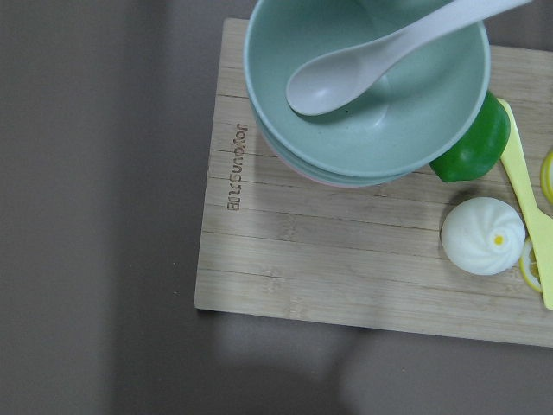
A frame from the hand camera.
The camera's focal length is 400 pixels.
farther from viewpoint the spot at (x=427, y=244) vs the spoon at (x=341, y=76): The spot at (x=427, y=244).
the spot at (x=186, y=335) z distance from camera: 34 cm.
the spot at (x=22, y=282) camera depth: 34 cm.
